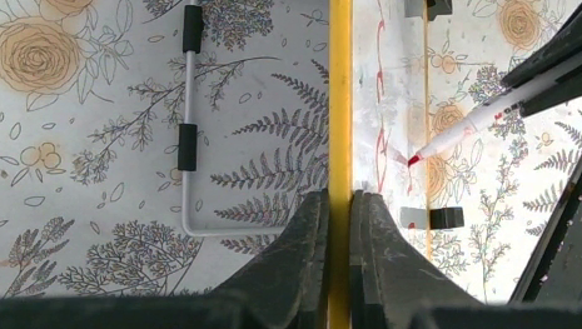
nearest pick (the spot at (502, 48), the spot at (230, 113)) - The spot at (230, 113)
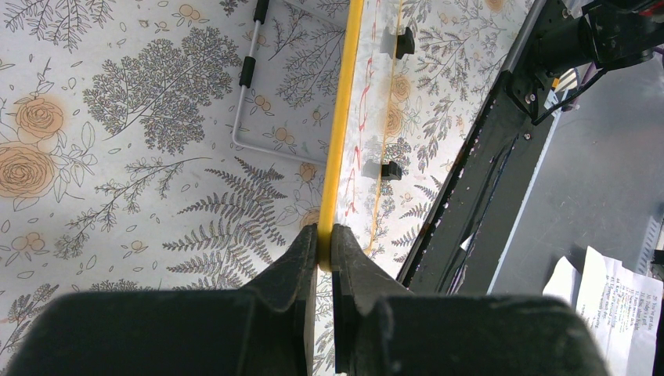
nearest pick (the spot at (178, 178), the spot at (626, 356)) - The spot at (178, 178)
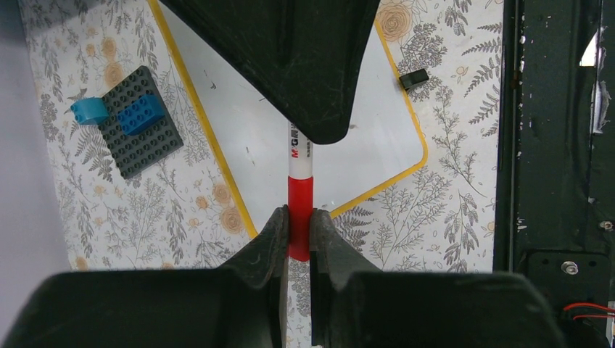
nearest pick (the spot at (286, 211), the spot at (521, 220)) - The spot at (286, 211)
